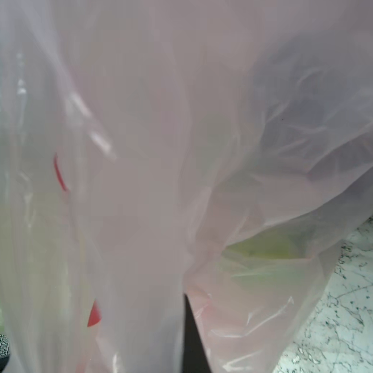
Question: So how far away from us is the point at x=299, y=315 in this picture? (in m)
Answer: It's about 0.226 m away.

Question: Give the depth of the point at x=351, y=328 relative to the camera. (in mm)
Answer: About 199 mm from the camera.

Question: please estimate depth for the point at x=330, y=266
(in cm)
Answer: Looks like 21.7 cm.

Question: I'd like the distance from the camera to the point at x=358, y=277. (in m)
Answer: Close to 0.201 m.

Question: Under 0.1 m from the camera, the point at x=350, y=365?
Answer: No

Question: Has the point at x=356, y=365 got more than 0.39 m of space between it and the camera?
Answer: No

